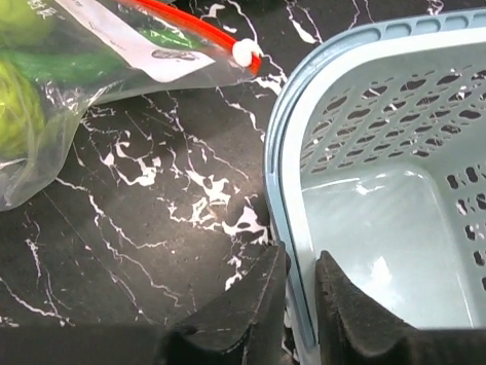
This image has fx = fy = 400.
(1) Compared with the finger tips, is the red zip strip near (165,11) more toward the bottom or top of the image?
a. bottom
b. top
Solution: b
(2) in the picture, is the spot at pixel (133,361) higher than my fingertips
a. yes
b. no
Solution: b
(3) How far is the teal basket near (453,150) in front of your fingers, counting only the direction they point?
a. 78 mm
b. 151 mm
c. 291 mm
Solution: b
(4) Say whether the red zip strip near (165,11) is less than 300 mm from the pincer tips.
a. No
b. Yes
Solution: b
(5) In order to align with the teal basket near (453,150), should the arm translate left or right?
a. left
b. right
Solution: b
